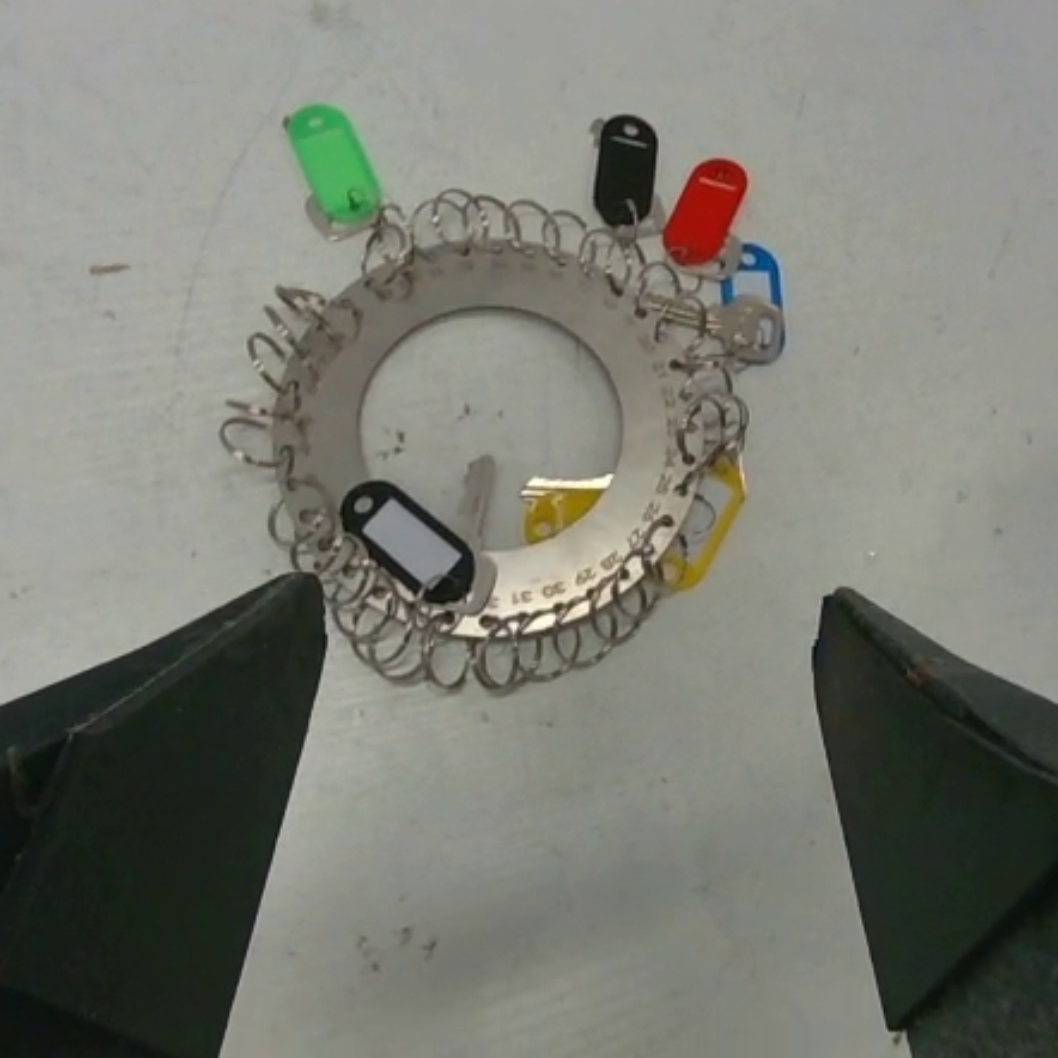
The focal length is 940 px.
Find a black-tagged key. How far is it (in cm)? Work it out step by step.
Pixel: (412, 544)
Edges: (348, 493), (469, 590)
Span in pixels = sqrt((469 - 348)**2 + (590 - 493)**2) = 155 px
Physical span ~ 4.8 cm
Depth = focal length * physical span / span in pixels = 940 * 4.8 / 155 = 29.1 cm
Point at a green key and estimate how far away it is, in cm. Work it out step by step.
Pixel: (338, 171)
Edges: (304, 176), (364, 152)
Span in pixels = sqrt((364 - 304)**2 + (176 - 152)**2) = 65 px
Physical span ~ 2.2 cm
Depth = focal length * physical span / span in pixels = 940 * 2.2 / 65 = 31.8 cm
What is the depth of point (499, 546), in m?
0.304
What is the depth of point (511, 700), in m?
0.289
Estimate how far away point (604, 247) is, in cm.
34.2
